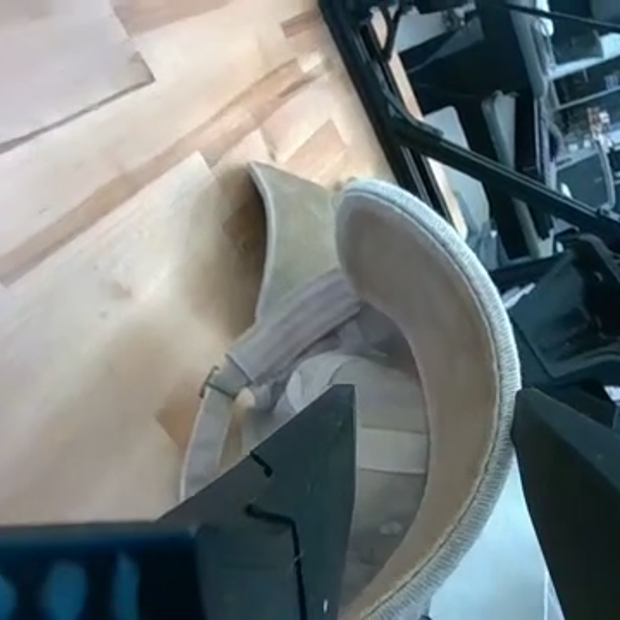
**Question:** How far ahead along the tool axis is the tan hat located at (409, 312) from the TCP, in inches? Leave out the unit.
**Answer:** 1.5

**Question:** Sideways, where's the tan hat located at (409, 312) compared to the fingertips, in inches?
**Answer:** 0.2 left

